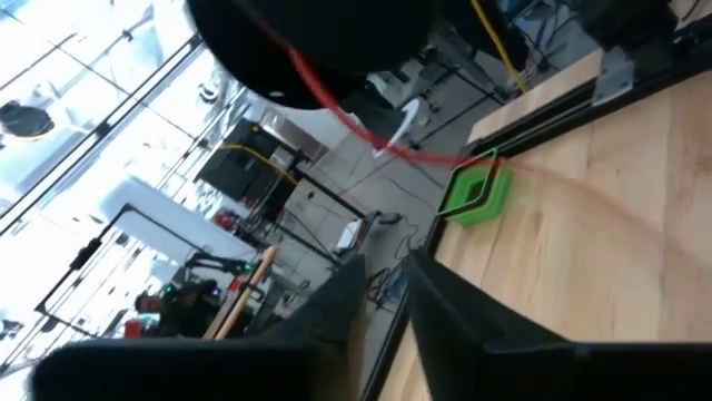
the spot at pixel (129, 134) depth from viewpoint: 11.1 feet
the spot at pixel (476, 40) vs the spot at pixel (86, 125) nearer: The spot at pixel (476, 40)
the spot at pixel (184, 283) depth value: 9.6 feet
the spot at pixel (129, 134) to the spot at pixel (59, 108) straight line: 1.8 feet
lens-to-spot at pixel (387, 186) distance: 11.8 feet
